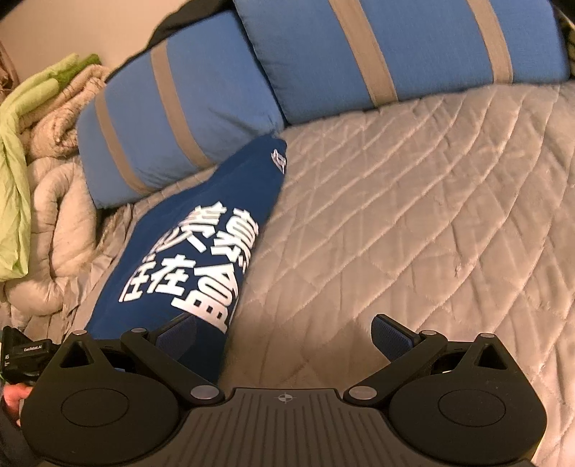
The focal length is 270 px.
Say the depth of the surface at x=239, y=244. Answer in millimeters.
238 millimeters
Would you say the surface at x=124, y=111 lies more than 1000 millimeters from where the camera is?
no
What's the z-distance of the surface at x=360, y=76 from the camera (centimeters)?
35.5 centimeters
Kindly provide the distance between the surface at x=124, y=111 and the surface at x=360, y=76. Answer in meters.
0.514 meters
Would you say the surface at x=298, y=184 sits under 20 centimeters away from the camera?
no
